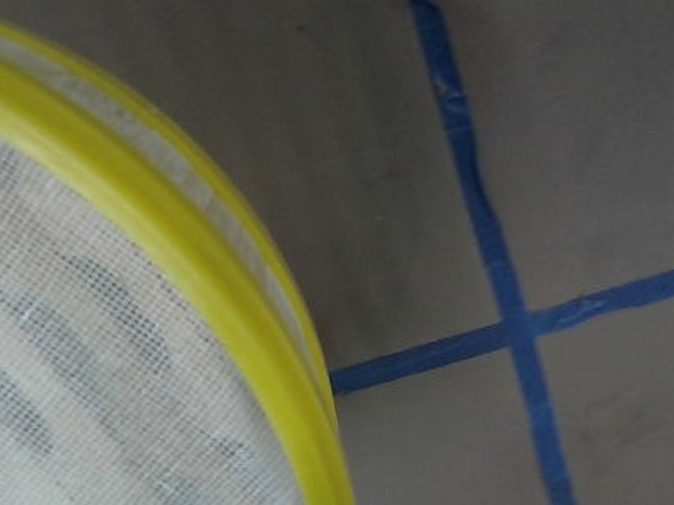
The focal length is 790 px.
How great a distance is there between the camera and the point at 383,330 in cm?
29.2

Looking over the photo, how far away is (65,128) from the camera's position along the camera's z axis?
11.2cm

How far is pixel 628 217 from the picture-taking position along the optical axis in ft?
0.954

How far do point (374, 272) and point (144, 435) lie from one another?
0.151 m

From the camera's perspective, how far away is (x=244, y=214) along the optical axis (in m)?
0.148

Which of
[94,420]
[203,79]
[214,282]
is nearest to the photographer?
[214,282]

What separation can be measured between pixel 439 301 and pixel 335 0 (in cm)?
11.1

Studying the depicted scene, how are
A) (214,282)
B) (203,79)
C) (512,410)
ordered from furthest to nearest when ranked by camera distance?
(512,410) > (203,79) > (214,282)

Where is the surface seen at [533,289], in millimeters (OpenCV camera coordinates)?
(71, 14, 293)

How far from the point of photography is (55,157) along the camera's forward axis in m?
0.111

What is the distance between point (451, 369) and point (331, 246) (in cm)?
6.4

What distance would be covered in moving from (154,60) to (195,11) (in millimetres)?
22

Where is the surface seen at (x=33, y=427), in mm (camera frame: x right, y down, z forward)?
(-59, 34, 150)

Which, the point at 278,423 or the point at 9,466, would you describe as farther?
the point at 9,466

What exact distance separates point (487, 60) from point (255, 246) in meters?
0.169

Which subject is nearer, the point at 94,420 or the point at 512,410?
the point at 94,420

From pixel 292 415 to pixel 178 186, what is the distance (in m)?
0.040

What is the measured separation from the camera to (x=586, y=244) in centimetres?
29.1

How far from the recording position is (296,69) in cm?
27.8

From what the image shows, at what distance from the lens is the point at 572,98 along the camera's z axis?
0.932 feet

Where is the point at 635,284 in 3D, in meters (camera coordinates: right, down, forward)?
(0.107, 0.012, 0.294)

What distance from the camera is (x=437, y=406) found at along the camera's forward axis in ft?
0.975

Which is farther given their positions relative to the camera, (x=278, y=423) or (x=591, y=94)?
(x=591, y=94)
